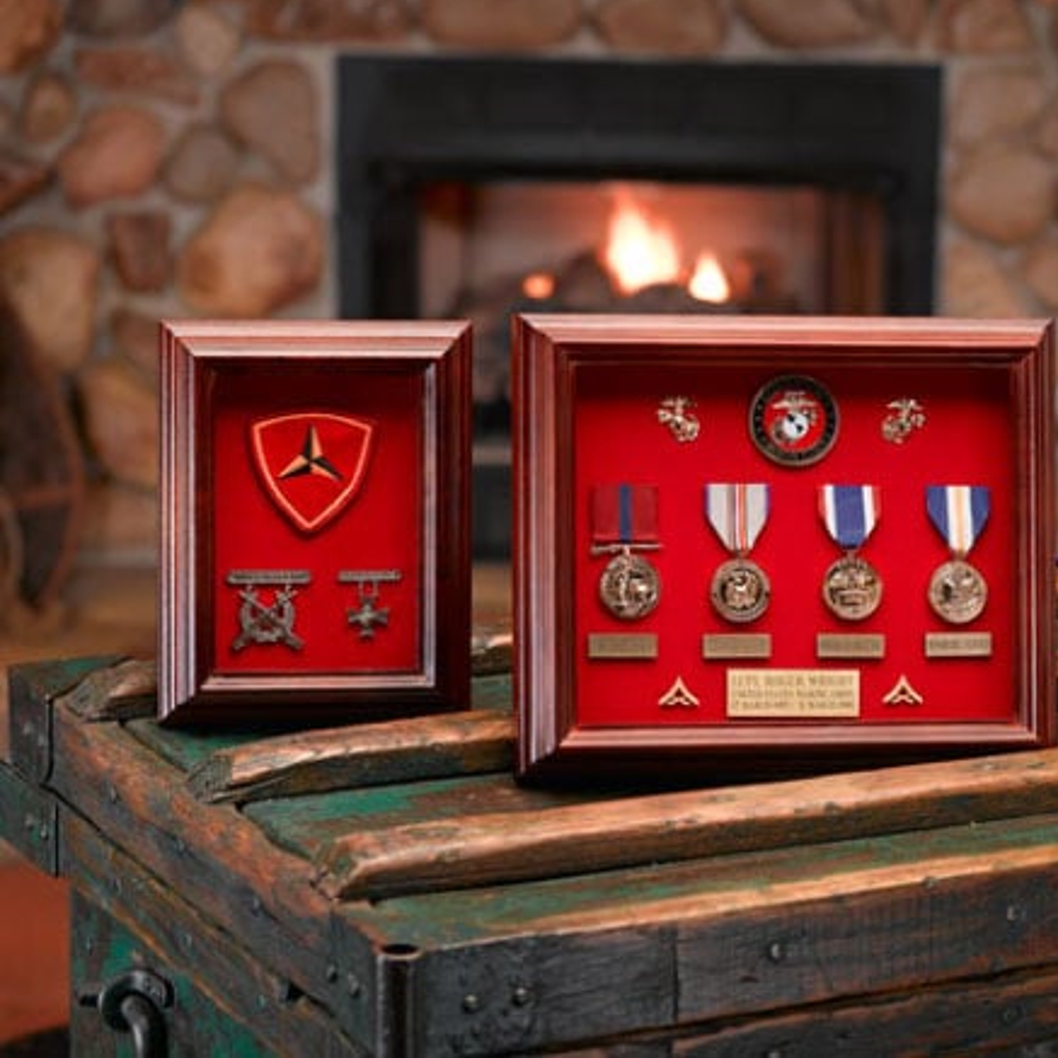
From the viewpoint of this photo, the large shadow box at (780, 543) is 6.5 ft away.
The circular medallion at (792, 420) sits 6.5 ft from the camera.
Of the two, pixel (361, 441) and pixel (332, 882), the farther is pixel (361, 441).
